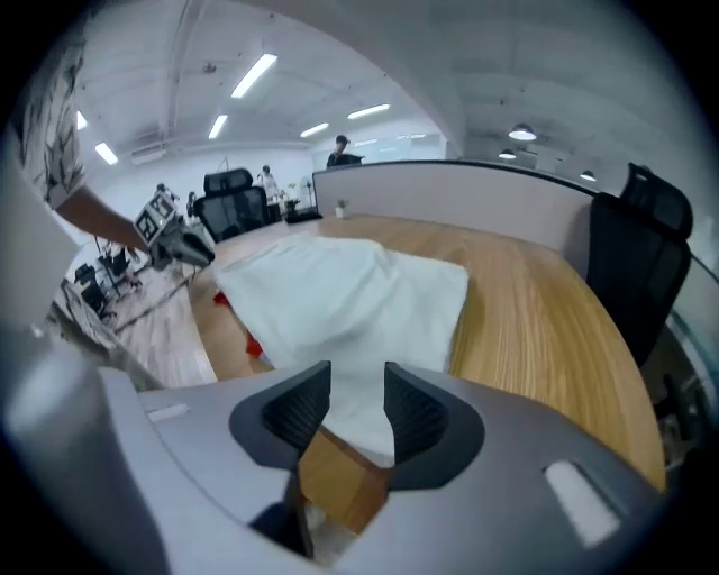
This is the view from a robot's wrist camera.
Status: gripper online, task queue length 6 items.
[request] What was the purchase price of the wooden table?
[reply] The price of the table cannot be determined from the photo.
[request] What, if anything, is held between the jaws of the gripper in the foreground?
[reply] Nothing appears to be held
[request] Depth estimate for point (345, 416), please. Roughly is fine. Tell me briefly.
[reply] Maybe 11cm.
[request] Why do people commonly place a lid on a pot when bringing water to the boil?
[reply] A lid traps heat and steam, so the water boils sooner.
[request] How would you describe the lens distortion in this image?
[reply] Strong fisheye distortion with dark corners
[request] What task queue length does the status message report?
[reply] 6 items
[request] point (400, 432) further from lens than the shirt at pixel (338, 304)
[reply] No.
